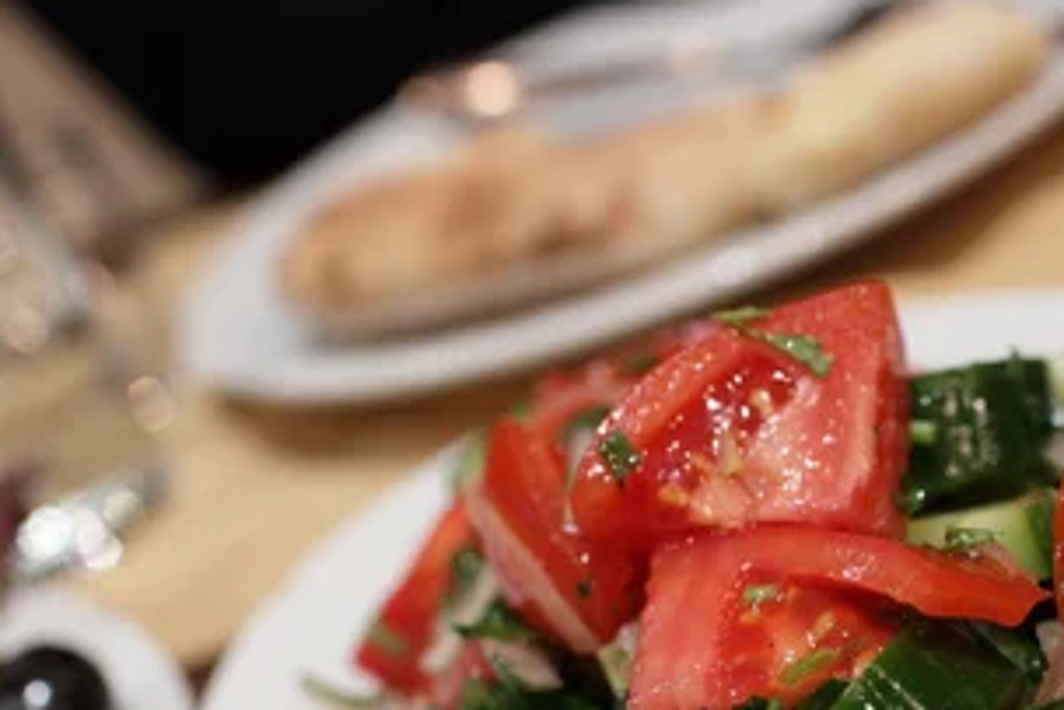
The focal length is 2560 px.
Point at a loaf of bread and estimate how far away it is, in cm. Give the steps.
Pixel: (649, 180)
Endpoints: (285, 292), (1048, 47)
Size in pixels = √((1048 - 285)² + (292 - 47)²) = 801 px
Physical size ≈ 18.2 cm
Depth = focal length × physical size / size in pixels = 2560 × 18.2 / 801 = 58.2 cm
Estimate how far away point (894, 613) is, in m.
0.352
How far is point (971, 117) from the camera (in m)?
0.585
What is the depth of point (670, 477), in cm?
36.8
